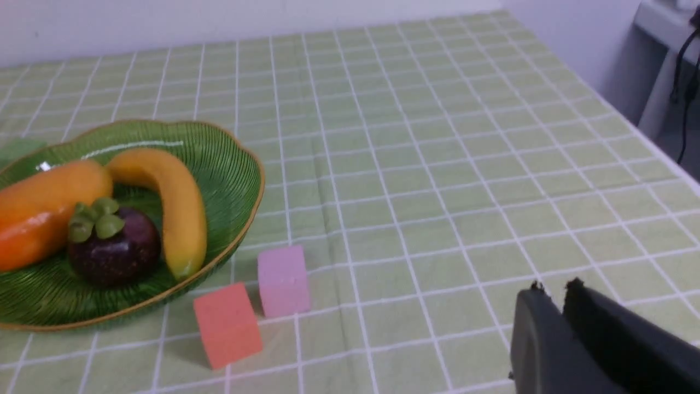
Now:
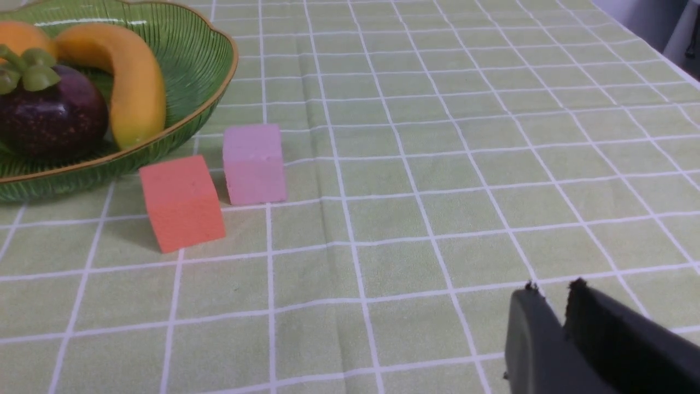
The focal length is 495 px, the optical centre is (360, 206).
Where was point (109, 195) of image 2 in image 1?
[165, 315]
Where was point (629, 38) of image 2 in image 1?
[606, 112]
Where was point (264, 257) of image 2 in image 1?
[295, 368]
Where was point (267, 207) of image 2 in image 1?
[295, 317]
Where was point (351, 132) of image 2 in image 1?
[362, 235]
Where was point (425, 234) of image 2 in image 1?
[428, 336]
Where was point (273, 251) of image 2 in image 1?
[302, 362]
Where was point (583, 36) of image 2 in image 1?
[565, 114]
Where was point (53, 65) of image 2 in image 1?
[117, 210]
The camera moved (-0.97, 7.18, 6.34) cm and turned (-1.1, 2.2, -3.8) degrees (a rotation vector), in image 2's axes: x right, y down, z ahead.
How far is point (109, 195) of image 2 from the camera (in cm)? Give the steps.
Match in image 1: (165, 315)
Lens distortion: small
Corrected for the turn = (165, 315) rotated by (1.1, -2.2, 3.8) degrees = (137, 293)
Shift in y = 293 - 195 = 98 px
Pixels from centre = 293 - 206 = 87 px
Depth = (focal length · move down - pixels from centre · move ahead) / shift = (495 · 7.18 - 87 · 6.34) / 98 = (3554.1 - 551.58) / 98 = 3002.52 / 98 = 30.6 cm
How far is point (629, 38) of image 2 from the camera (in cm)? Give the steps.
Match in image 1: (606, 112)
Lens distortion: small
Corrected for the turn = (606, 112) rotated by (1.1, -2.2, 3.8) degrees = (589, 120)
Shift in y = 120 - 38 = 82 px
Pixels from centre = 120 - 206 = -86 px
Depth = (focal length · move down - pixels from centre · move ahead) / shift = (495 · 7.18 - (-86) · 6.34) / 82 = (3554.1 - (-545.24)) / 82 = 4099.34 / 82 = 50.0 cm
